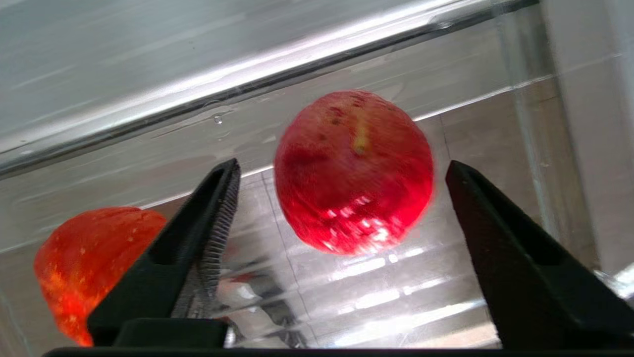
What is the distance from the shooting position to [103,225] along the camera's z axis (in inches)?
6.07

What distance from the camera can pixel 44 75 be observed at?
0.209m

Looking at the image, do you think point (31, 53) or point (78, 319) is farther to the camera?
point (31, 53)

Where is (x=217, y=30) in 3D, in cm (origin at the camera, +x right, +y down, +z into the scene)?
(-6.7, -9.8, 21.3)

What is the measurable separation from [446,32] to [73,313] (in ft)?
0.977

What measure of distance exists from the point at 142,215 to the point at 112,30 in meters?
0.127

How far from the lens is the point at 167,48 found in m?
0.214

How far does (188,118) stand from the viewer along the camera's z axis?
0.268 m

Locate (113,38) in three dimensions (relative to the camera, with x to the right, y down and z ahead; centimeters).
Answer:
(-13.3, -9.0, 20.7)

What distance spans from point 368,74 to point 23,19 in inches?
9.02

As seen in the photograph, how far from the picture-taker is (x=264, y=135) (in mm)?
268

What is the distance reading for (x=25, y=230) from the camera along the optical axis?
0.949 ft

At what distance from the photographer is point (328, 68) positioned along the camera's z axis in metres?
0.254

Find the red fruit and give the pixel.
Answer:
(353, 171)

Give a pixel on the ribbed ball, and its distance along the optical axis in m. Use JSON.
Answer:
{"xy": [89, 258], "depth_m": 0.143}

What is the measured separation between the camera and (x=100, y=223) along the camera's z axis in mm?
155

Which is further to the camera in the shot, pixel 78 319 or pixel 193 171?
pixel 193 171

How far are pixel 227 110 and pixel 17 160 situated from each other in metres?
0.183

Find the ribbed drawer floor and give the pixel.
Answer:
(396, 292)
